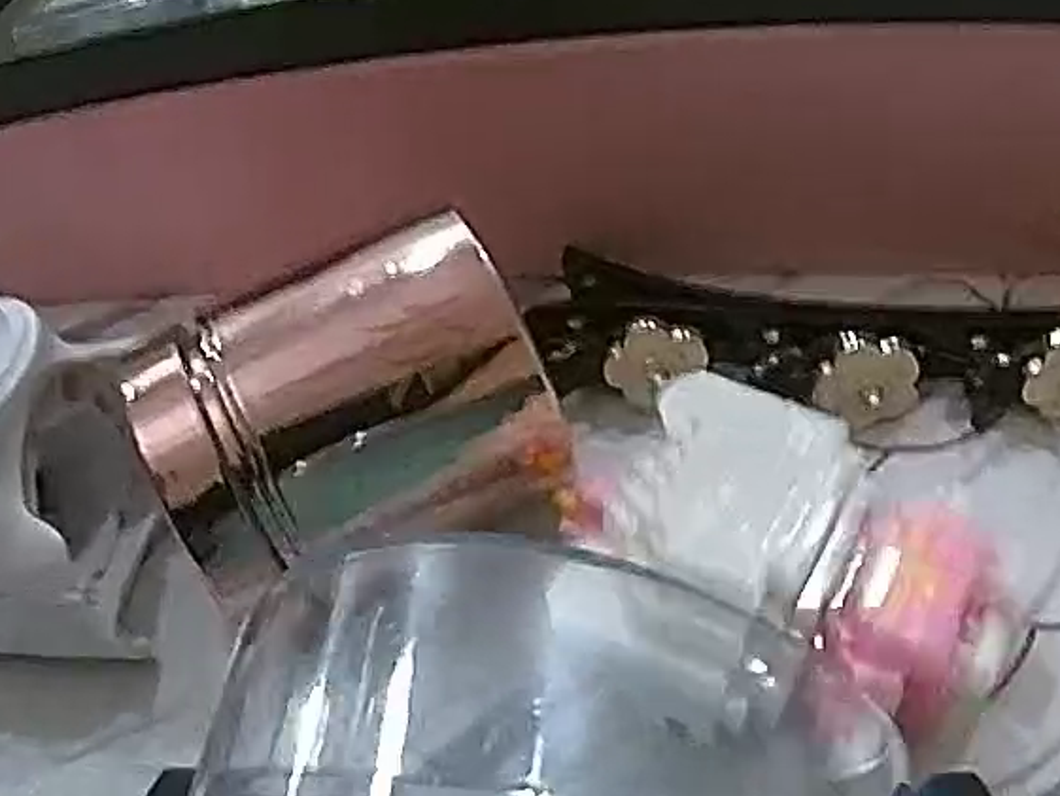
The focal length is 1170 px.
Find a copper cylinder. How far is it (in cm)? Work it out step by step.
Location: (371, 399)
Edges: (163, 501), (529, 344)
Apparent span = √((529 - 163)² + (501 - 344)²) = 398 px
Physical span ≈ 5.0 cm
Depth = focal length · physical span / apparent span = 1170 · 5.0 / 398 = 14.7 cm
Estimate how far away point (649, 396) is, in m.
0.177
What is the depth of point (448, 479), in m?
0.149
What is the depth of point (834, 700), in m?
0.107
